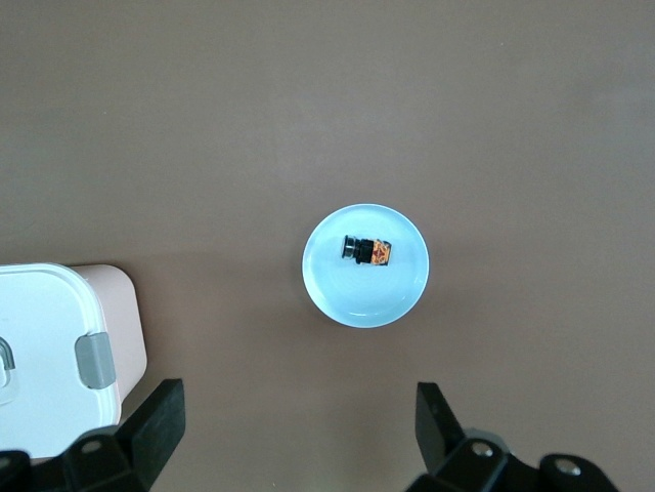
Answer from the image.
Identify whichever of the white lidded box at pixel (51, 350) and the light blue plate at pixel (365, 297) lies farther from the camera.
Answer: light blue plate
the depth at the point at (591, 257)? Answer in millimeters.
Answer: 591
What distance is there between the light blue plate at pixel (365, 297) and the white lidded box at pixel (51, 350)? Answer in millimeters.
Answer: 409
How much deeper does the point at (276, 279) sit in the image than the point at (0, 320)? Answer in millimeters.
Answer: 150
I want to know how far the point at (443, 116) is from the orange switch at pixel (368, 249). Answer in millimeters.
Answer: 218
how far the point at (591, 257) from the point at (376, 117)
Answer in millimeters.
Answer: 385
